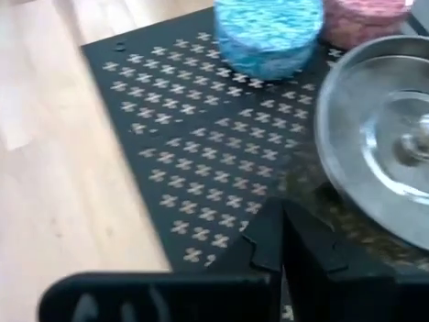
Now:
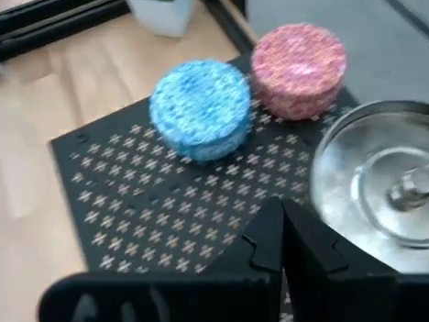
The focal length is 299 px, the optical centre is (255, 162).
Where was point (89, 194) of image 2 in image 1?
[132, 105]
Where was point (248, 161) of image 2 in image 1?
[304, 86]
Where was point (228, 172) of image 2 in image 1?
[285, 94]
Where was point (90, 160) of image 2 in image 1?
[130, 70]
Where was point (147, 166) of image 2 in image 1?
[196, 82]
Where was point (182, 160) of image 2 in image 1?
[236, 79]
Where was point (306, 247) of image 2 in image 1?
on the gripper
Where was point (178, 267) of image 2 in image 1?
[236, 185]
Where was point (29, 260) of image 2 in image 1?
[27, 195]
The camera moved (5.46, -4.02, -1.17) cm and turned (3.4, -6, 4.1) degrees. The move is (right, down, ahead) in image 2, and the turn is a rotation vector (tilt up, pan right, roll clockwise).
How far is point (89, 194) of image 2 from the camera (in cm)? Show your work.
Same point in image 1: (132, 105)
Lens distortion: small
Corrected for the turn = (132, 105) rotated by (-3.4, 6, -4.1) degrees = (165, 132)
Disparity in x = 165 - 89 = 76 px
Pixels from centre = 165 - 255 = -90 px
Depth = (focal length * move right - pixels from centre * move ahead) / disparity = (299 * 5.46 - (-90) * (-1.17)) / 76 = (1632.54 - 105.3) / 76 = 1527.24 / 76 = 20.1 cm
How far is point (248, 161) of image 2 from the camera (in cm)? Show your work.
Same point in image 1: (304, 86)
Lens distortion: small
Corrected for the turn = (304, 86) rotated by (-3.4, 6, -4.1) degrees = (331, 99)
Disparity in x = 331 - 248 = 83 px
Pixels from centre = 331 - 255 = 76 px
Depth = (focal length * move right - pixels from centre * move ahead) / disparity = (299 * 5.46 - 76 * (-1.17)) / 83 = (1632.54 - (-88.92)) / 83 = 1721.46 / 83 = 20.7 cm
